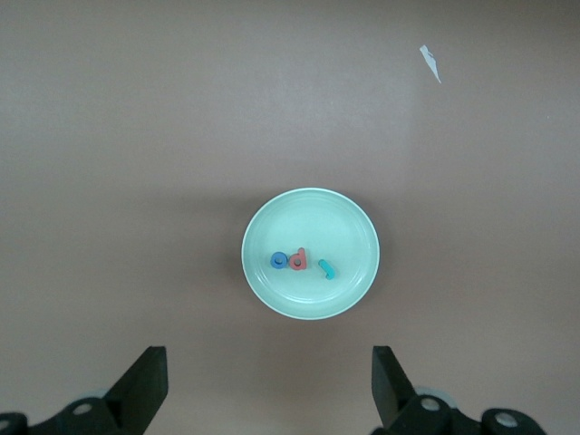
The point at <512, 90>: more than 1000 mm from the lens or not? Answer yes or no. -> No.
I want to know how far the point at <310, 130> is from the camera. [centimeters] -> 49.5 cm.
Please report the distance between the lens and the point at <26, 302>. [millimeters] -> 552 mm.
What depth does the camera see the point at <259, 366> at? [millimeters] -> 570 mm.
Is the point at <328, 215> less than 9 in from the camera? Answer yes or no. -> No.
